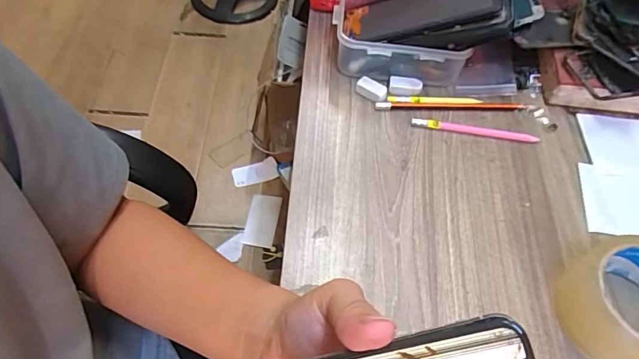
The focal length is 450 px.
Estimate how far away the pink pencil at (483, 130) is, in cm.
45.8
